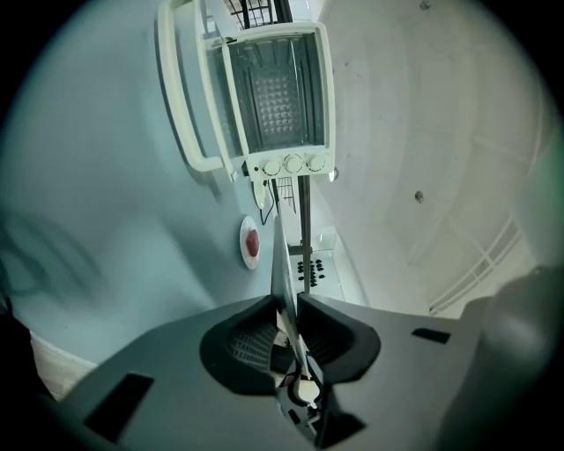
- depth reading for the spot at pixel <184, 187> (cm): 15
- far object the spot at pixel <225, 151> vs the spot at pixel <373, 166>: spot at pixel <373, 166>
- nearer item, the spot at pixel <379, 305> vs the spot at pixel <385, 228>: spot at pixel <379, 305>
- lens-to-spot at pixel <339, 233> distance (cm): 343
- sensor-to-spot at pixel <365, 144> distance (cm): 307
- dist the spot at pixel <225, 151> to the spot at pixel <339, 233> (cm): 364
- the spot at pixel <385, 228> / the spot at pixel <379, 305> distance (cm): 210
